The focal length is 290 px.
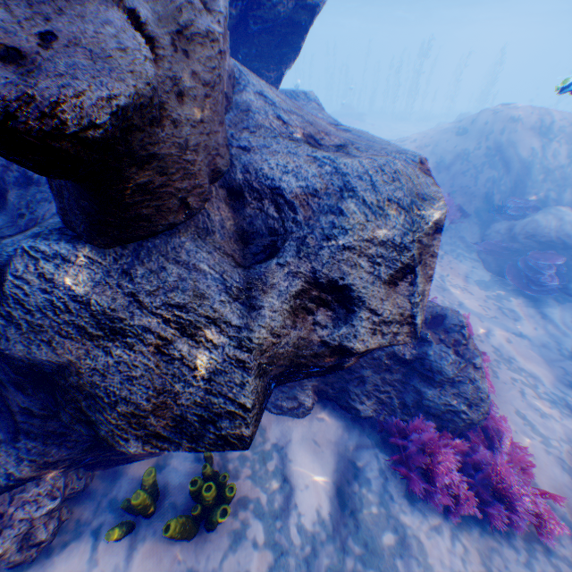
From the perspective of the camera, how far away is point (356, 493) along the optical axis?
347 cm

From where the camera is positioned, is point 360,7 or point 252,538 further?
point 360,7

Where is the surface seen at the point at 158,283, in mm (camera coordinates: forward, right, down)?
(2006, -893, -16)

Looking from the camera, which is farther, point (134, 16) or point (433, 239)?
point (433, 239)

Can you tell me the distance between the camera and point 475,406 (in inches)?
150

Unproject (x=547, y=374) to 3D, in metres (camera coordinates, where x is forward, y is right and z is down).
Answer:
(5.75, 5.26, 1.77)

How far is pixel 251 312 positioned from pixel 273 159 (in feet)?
5.06

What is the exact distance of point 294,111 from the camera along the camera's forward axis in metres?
3.96

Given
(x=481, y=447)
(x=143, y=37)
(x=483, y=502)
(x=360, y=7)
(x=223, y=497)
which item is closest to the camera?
(x=143, y=37)

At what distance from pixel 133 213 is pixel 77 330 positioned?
84cm

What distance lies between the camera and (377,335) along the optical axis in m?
2.41

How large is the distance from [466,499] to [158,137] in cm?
454

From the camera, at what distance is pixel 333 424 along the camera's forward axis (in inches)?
160

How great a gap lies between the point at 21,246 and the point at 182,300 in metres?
1.02

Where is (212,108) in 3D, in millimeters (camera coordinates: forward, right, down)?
(2227, -574, -1381)

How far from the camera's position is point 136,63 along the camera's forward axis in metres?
1.24

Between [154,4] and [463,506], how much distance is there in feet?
16.7

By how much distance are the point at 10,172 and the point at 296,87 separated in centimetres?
2302

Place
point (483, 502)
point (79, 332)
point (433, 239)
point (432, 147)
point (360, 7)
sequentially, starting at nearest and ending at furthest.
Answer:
1. point (79, 332)
2. point (433, 239)
3. point (483, 502)
4. point (432, 147)
5. point (360, 7)

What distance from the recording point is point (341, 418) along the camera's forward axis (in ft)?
13.6

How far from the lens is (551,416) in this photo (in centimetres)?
493

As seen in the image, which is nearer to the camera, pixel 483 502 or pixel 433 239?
pixel 433 239

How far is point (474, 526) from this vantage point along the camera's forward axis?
3334mm
